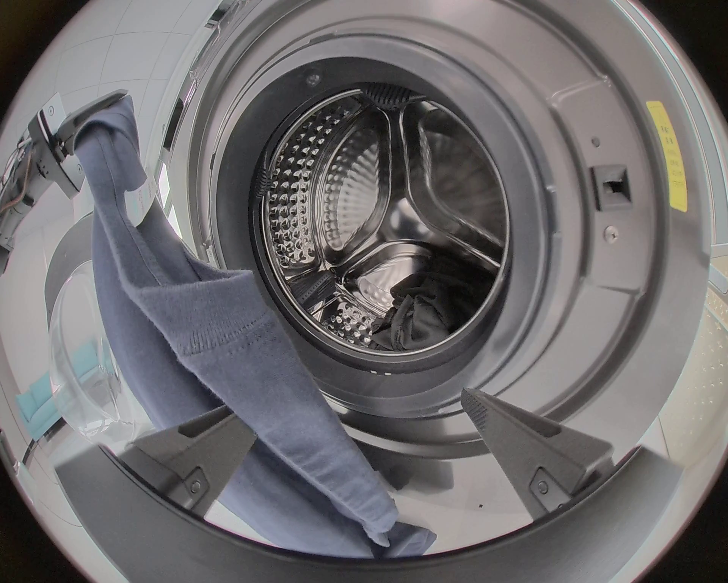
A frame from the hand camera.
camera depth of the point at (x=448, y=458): 15.1 centimeters.
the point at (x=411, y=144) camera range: 31.5 centimeters.
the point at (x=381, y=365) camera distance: 22.6 centimeters.
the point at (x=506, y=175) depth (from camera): 6.7 centimeters.
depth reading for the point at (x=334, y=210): 45.5 centimeters.
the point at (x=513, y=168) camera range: 6.4 centimeters.
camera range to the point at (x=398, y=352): 23.5 centimeters.
